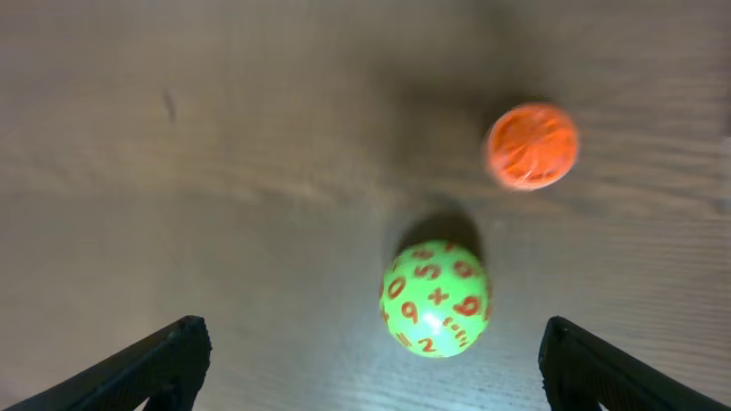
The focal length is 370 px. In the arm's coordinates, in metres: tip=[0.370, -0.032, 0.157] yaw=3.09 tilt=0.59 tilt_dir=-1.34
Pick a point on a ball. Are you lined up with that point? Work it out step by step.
Ball: at (435, 298)
Going straight down, the gripper lands at: (402, 290)
Offset right in the picture ~ 0.017 m
Offset up in the picture ~ -0.003 m
Picture right, in the arm's axes = (cos(yaw), sin(yaw)) = (cos(3.09), sin(3.09)) = (-0.999, 0.052)
Picture up, in the arm's axes = (-sin(yaw), cos(yaw)) = (-0.052, -0.999)
Move = offset right * picture right + offset up * picture up = 0.017 * (-0.999, 0.052) + (-0.003) * (-0.052, -0.999) = (-0.017, 0.004) m
Goal = tip + move = (0.370, -0.032) + (-0.017, 0.004) = (0.353, -0.028) m
Length of the move = sqrt((-0.017)**2 + 0.004**2) = 0.017 m
Lined up (within 0.02 m)? 0.017 < 0.02, so yes
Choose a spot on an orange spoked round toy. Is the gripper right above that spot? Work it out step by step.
Orange spoked round toy: at (531, 144)
Going straight down, the gripper lands at: (402, 290)
Offset right in the picture ~ 0.076 m
Offset up in the picture ~ 0.086 m
Picture right, in the arm's axes = (cos(yaw), sin(yaw)) = (cos(3.09), sin(3.09)) = (-0.999, 0.052)
Picture up, in the arm's axes = (-sin(yaw), cos(yaw)) = (-0.052, -0.999)
Move = offset right * picture right + offset up * picture up = 0.076 * (-0.999, 0.052) + 0.086 * (-0.052, -0.999) = (-0.080, -0.082) m
Goal = tip + move = (0.370, -0.032) + (-0.080, -0.082) = (0.290, -0.114) m
Length of the move = sqrt((-0.080)**2 + (-0.082)**2) = 0.115 m
Lined up (within 0.02 m)? 0.115 >= 0.02, so no
